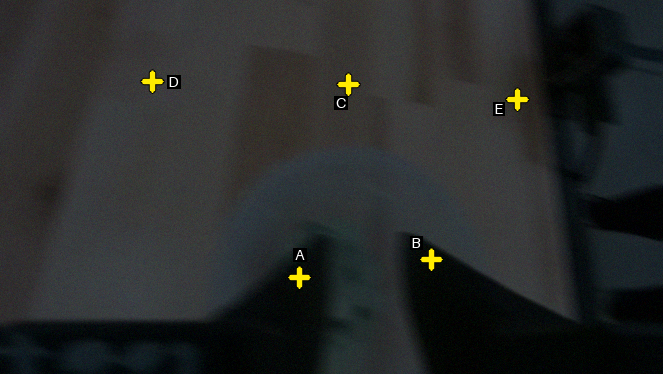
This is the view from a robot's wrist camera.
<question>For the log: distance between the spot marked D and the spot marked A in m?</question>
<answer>0.218</answer>
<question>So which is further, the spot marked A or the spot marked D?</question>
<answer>spot marked D</answer>
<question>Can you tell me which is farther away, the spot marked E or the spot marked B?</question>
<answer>spot marked E</answer>
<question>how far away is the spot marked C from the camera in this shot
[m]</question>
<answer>0.273</answer>
